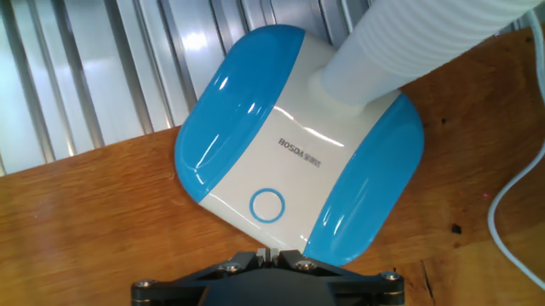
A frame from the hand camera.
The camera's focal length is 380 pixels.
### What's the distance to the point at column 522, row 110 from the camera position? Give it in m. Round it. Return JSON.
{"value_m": 0.31}

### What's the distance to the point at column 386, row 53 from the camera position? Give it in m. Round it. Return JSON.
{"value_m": 0.14}

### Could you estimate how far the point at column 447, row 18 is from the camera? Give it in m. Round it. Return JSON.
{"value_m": 0.11}

